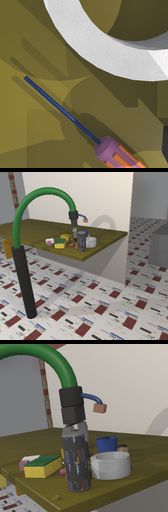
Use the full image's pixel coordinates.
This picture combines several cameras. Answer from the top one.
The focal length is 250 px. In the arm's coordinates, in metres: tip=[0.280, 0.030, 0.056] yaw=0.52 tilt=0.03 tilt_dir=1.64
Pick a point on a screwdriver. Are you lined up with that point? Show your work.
Screwdriver: pixel (103, 145)
Spot straight below the gripper: (78, 126)
Gap right in the image ~ 0.017 m
Gap up in the image ~ -0.008 m
Image right, in the arm's axes = (cos(yaw), sin(yaw)) = (cos(0.52), sin(0.52)) = (0.868, 0.497)
Image up, in the arm's axes = (-sin(yaw), cos(yaw)) = (-0.497, 0.868)
Move = gap right * image right + gap up * image up = 0.017 * (0.868, 0.497) + (-0.008) * (-0.497, 0.868) = (0.019, 0.002) m
Goal = tip + move = (0.280, 0.030) + (0.019, 0.002) = (0.299, 0.032) m
Distance to move = sqrt(0.019**2 + 0.002**2) = 0.019 m
Lined up (within 0.02 m)? 0.019 < 0.02, so yes
